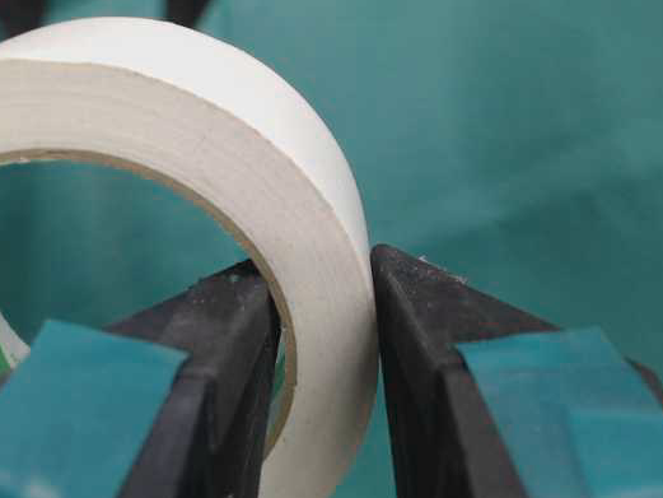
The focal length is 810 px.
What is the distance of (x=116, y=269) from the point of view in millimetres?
483

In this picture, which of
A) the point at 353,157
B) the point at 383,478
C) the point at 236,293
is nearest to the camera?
the point at 236,293

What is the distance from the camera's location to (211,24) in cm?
54.2

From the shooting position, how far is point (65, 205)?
1.719 feet

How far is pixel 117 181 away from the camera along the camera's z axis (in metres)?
0.513

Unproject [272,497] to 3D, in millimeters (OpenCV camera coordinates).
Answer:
(-11, 45, 148)

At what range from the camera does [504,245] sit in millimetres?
395

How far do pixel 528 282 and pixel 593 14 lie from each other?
155mm

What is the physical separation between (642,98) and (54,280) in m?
0.352

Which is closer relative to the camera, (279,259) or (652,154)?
(279,259)

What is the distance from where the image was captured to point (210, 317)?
10.5 centimetres

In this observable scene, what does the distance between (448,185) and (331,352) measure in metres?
0.297

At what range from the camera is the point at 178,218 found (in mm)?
482

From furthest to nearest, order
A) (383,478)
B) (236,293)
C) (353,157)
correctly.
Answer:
(353,157) → (383,478) → (236,293)

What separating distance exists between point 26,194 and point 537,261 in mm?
347

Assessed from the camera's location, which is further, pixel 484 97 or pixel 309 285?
pixel 484 97

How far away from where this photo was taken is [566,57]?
16.78 inches

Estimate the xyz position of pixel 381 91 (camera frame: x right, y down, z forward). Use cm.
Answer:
(2.8, -9.1, 46.4)

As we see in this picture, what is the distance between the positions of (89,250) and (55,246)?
29mm

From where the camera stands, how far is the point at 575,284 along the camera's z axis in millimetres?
373

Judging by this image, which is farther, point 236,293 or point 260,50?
point 260,50

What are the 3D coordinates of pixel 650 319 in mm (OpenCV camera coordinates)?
(137, 30, 353)
